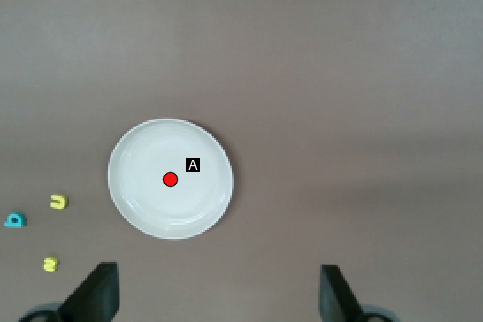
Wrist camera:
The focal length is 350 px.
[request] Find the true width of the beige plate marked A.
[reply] ~0.200 meters
